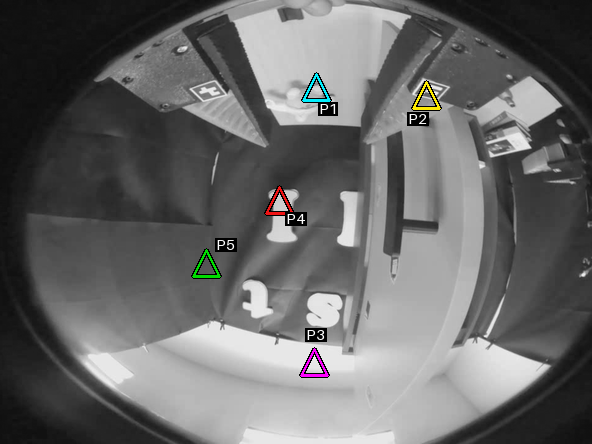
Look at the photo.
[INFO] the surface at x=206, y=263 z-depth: 98 cm
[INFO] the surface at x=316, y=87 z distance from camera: 46 cm
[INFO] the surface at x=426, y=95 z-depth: 6 cm
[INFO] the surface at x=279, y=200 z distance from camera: 92 cm
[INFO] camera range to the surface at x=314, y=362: 103 cm
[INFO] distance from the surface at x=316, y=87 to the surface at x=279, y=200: 59 cm
